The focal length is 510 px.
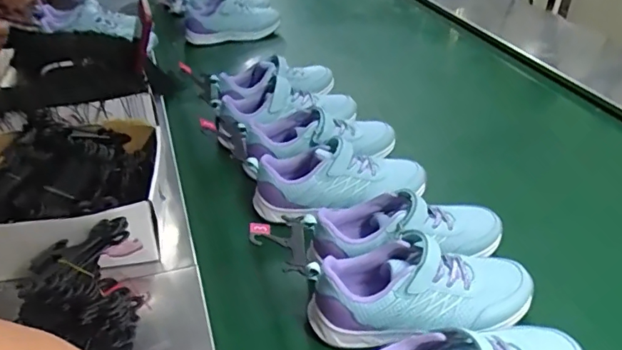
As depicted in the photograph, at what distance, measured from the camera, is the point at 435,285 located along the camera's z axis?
0.521 m

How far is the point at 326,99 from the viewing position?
86.6cm

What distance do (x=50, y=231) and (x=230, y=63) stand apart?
29.06 inches

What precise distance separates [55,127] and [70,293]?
0.812ft

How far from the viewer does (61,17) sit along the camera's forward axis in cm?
114.3

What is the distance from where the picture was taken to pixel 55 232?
54.3 centimetres

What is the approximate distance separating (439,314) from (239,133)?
383mm

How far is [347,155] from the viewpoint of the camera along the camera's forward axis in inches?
26.81

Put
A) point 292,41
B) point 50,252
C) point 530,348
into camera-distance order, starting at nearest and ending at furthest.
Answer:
point 530,348 < point 50,252 < point 292,41

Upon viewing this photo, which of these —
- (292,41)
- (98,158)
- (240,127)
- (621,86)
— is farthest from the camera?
(621,86)

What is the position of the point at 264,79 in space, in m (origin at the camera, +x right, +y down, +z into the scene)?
(-0.080, -0.165, 0.891)

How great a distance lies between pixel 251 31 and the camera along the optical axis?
119.6 cm

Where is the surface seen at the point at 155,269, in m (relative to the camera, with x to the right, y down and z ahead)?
(-0.186, 0.113, 0.612)

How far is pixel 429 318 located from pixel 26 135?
0.505 m

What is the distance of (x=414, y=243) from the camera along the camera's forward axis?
1.793 ft

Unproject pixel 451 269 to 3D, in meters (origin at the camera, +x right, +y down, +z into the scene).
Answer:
(0.149, 0.100, 0.543)

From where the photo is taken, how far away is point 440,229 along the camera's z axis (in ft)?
1.978

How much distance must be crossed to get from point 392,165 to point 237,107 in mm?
287

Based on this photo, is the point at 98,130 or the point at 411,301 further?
the point at 98,130

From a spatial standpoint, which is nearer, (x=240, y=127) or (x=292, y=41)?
(x=240, y=127)

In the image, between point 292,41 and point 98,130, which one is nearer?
point 98,130

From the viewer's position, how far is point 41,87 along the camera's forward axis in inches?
33.90

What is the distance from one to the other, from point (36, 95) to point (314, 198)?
54.0cm
